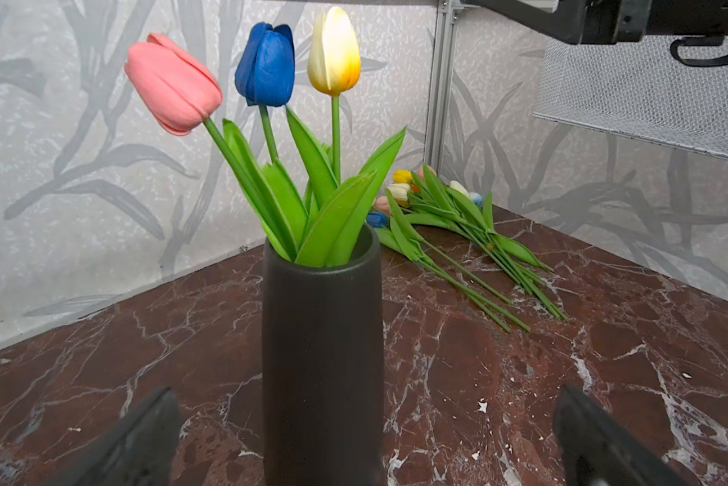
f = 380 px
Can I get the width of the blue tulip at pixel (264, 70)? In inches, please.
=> The estimated width of the blue tulip at pixel (264, 70) is 1.2 inches.
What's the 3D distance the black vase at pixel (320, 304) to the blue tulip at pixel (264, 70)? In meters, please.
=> Going straight from the black vase at pixel (320, 304) to the blue tulip at pixel (264, 70) covers 0.127 meters.
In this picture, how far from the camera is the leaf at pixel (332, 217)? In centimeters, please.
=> The range from the camera to the leaf at pixel (332, 217) is 21.0 centimeters.
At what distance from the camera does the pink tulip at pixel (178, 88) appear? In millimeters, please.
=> In camera coordinates, the pink tulip at pixel (178, 88) has a depth of 187 millimeters.
